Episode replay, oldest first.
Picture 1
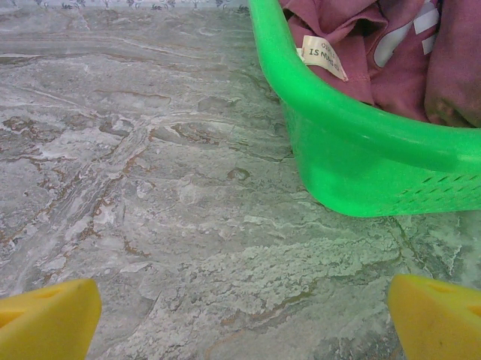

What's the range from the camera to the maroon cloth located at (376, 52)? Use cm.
~19.8 centimeters
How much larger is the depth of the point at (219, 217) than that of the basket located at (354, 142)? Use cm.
~8.3 centimeters
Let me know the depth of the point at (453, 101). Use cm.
~16.9 centimeters
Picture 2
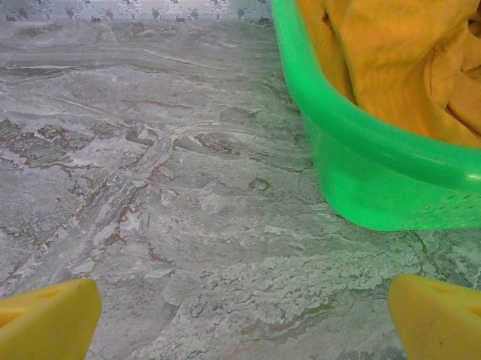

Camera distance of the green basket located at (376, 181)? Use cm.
~12.7 centimeters
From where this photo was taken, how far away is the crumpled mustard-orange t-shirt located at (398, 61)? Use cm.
~20.6 centimeters
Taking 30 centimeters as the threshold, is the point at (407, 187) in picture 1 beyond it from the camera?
No
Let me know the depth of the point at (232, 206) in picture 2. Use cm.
~19.1 centimeters
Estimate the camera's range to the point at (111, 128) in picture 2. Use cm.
~23.9 centimeters
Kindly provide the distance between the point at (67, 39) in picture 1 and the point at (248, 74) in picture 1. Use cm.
~19.8 centimeters
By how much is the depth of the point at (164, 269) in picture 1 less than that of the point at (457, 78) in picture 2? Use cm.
6.0 centimeters
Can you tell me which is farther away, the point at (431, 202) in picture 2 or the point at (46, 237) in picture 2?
The point at (46, 237) in picture 2
